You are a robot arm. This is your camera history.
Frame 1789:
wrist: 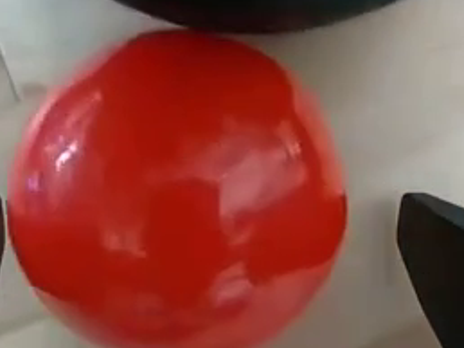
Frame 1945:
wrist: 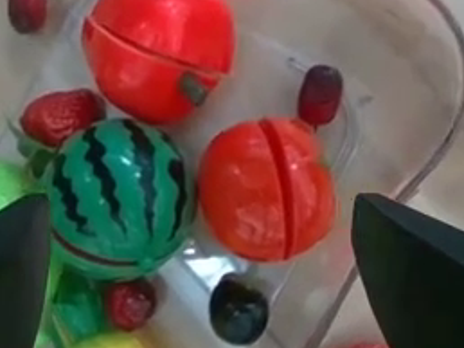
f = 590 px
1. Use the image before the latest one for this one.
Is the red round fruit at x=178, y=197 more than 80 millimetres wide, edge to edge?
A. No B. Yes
A
